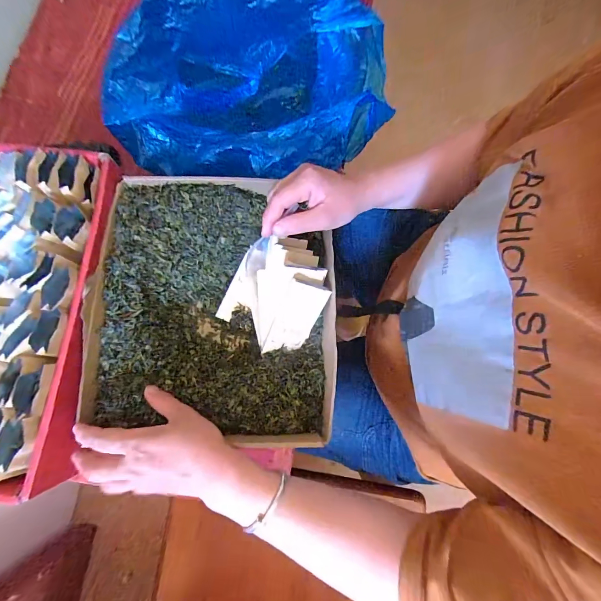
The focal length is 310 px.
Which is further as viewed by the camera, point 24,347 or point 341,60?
point 341,60

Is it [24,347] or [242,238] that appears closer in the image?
[24,347]

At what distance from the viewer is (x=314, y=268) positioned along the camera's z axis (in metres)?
0.386

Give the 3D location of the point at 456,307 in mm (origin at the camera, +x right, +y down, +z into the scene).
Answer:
(137, 6, 274)

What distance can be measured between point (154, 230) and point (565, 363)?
0.426 m

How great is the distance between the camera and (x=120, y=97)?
0.386 metres

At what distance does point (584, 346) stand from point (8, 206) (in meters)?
0.562

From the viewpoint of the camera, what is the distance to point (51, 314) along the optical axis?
33.8 centimetres

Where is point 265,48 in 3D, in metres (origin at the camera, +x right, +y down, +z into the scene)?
(-0.052, -0.377, 0.466)

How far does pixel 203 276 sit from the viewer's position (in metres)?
0.437

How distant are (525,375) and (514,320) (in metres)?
0.040

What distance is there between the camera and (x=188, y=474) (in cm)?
30.1

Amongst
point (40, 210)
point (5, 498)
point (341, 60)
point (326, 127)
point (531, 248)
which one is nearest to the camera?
point (531, 248)

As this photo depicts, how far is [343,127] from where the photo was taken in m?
0.429

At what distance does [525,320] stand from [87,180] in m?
0.470

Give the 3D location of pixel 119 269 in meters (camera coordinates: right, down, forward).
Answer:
(-0.221, -0.038, 0.382)

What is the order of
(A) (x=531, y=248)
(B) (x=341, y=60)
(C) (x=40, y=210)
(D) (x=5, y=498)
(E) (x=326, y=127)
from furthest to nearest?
(B) (x=341, y=60), (E) (x=326, y=127), (C) (x=40, y=210), (D) (x=5, y=498), (A) (x=531, y=248)

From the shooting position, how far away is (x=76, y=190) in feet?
1.203

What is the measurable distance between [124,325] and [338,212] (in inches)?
11.36

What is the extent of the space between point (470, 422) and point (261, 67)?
541 mm

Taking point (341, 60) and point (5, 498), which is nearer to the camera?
point (5, 498)

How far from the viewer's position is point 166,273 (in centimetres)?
41.5

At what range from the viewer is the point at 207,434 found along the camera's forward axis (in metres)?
0.323
